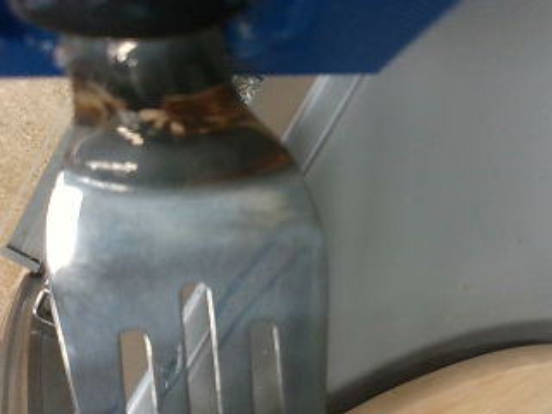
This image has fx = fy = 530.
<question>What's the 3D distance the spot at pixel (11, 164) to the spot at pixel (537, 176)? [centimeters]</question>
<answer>About 31.6 cm.</answer>
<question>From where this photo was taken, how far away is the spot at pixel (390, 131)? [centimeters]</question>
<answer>About 13.2 cm.</answer>
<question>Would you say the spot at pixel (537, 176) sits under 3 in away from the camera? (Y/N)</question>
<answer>N.</answer>
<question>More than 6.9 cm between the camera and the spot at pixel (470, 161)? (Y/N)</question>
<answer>Y.</answer>
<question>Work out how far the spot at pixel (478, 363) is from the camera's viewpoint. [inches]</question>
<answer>About 5.5 in.</answer>
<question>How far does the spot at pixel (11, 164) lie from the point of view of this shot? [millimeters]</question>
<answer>About 343 mm.</answer>
